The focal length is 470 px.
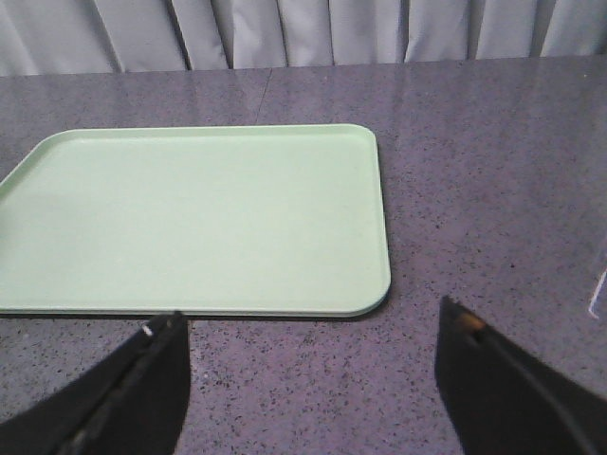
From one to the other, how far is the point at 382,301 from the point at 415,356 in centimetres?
4.8

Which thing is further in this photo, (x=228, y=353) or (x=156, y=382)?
(x=228, y=353)

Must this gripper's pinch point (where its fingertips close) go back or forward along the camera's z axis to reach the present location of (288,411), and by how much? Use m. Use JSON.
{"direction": "forward", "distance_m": 0.162}

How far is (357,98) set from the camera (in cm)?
60.1

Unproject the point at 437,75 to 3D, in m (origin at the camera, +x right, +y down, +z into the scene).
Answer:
(0.186, -0.191, 0.637)

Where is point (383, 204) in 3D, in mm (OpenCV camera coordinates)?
(76, -11, 426)

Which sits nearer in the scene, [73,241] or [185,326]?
[185,326]

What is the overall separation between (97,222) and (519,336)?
1.161 ft

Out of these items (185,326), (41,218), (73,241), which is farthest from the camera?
(41,218)

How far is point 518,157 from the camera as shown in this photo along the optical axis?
1.538 feet

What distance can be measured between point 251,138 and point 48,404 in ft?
1.523

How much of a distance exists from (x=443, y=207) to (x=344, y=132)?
0.154m

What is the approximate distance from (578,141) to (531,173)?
84 mm

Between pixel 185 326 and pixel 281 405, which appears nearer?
pixel 185 326

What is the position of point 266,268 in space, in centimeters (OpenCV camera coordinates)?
(-2.7, 4.1, 36.7)

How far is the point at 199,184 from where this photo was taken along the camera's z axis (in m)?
0.459

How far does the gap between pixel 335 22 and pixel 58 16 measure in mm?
396

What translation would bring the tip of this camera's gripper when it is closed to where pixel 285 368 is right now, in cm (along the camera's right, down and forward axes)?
(-1.2, 6.6, 18.5)

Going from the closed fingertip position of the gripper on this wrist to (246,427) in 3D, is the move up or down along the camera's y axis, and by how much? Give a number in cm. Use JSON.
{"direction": "down", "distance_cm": 9.0}

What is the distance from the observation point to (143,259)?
383 millimetres

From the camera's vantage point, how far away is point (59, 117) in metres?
0.613

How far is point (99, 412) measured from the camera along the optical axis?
0.073 m

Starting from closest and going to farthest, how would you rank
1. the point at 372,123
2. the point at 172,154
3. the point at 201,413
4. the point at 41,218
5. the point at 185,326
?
the point at 185,326, the point at 201,413, the point at 41,218, the point at 172,154, the point at 372,123

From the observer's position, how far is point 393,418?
0.890 feet

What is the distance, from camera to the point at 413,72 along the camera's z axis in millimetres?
651

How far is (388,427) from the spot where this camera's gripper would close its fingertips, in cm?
18.1

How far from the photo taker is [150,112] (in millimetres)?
604
